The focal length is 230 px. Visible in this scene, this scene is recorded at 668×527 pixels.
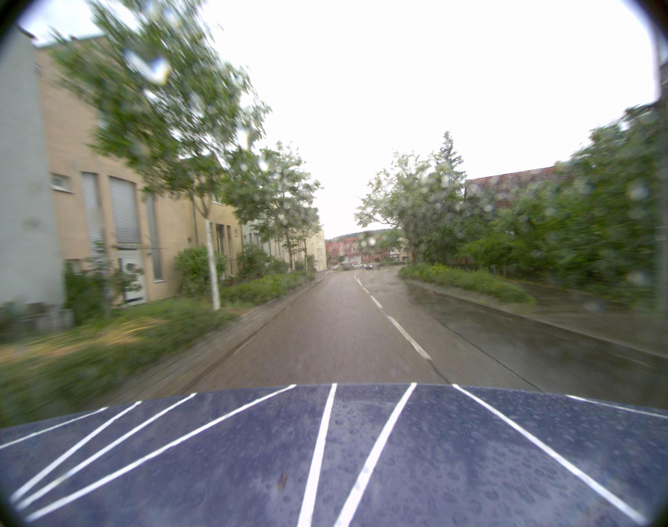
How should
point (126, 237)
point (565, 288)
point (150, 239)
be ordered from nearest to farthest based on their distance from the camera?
point (565, 288) < point (126, 237) < point (150, 239)

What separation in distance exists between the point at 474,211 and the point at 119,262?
27.4 metres

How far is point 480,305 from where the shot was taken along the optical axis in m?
7.96

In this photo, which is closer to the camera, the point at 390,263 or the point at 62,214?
the point at 62,214

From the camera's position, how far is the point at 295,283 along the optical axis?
12288mm

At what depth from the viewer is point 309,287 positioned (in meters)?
16.3

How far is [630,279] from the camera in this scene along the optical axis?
19.2 feet

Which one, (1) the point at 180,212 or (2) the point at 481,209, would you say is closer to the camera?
(1) the point at 180,212

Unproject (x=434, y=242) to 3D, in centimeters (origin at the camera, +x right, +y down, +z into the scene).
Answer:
(932, -219, 2194)

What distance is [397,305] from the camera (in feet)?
30.6

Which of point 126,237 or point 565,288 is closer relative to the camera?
point 565,288

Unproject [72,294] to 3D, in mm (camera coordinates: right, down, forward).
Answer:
(-6557, 703, 5841)

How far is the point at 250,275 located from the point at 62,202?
39.1 feet

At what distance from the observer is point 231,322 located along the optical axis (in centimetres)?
541

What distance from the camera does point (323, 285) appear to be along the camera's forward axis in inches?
764

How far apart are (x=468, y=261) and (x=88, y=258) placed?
20.7 m

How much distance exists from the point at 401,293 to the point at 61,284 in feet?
42.4

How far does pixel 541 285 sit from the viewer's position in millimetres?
9904

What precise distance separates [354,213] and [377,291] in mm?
10419

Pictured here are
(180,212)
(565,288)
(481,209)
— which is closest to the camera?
(565,288)

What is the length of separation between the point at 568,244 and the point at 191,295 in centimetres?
1482

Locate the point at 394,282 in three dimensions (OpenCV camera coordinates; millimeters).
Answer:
(5204, 1393, 20508)

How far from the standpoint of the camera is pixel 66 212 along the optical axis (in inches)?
286
